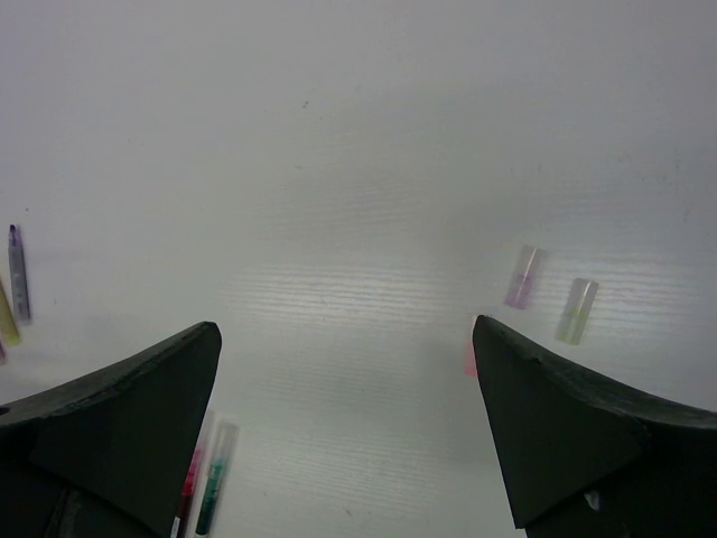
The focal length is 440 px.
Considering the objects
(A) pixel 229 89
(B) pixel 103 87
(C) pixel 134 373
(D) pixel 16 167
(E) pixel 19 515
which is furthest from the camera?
(D) pixel 16 167

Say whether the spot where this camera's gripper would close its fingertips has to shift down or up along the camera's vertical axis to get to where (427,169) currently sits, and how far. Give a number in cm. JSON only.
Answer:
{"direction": "up", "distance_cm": 8.9}

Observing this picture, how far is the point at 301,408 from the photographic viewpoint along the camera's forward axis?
317mm

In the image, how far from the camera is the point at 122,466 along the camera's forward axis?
3.50 inches

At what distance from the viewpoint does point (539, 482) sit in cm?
9.6

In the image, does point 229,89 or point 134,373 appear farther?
point 229,89

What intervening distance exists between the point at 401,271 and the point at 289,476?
0.17 metres

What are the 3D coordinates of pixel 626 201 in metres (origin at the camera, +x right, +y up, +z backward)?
(0.156, 0.042, -0.257)

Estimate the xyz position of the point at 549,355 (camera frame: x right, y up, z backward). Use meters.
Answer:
(0.046, -0.020, -0.108)

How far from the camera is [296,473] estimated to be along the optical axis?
1.028ft

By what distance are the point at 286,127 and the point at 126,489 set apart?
0.30m

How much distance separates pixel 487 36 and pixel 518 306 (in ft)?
0.60

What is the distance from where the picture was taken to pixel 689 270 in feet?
0.80

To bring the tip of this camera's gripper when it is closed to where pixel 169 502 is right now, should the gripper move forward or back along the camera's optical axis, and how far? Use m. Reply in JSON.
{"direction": "back", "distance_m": 0.039}

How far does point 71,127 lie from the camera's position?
0.43 metres

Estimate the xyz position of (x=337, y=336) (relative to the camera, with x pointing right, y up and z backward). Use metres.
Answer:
(-0.016, -0.045, -0.313)

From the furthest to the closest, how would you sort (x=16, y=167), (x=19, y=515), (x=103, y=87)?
(x=16, y=167) → (x=103, y=87) → (x=19, y=515)

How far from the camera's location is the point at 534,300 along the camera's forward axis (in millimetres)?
269

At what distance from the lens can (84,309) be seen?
403 millimetres

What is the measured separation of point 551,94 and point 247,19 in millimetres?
256

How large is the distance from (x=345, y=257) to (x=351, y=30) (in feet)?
0.57

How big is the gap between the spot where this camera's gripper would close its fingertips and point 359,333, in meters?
0.16

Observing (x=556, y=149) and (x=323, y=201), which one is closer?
(x=556, y=149)

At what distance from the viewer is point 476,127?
293mm

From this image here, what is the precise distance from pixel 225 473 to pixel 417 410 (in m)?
0.16

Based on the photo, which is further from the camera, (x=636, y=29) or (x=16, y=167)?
(x=16, y=167)

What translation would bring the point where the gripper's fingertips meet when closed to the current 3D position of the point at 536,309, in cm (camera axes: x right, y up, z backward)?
(11.2, -0.4, -12.0)
